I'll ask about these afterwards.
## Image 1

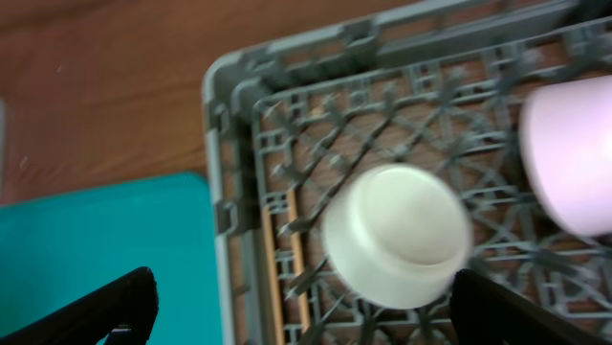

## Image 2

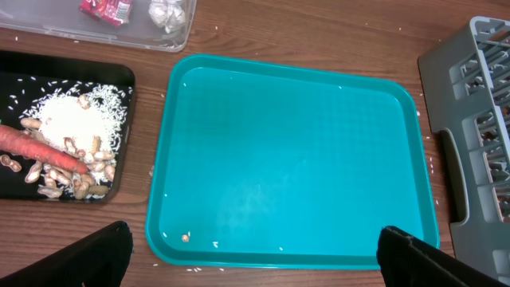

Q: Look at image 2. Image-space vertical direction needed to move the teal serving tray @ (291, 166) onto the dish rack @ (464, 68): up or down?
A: up
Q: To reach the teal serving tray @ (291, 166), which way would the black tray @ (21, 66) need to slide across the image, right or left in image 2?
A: right
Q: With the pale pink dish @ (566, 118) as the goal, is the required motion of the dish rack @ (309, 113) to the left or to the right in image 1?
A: right
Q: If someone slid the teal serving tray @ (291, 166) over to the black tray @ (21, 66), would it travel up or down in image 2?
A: up
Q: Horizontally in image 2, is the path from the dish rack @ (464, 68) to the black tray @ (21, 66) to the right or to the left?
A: left
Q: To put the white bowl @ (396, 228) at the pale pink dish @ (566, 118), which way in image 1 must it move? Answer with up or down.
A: up
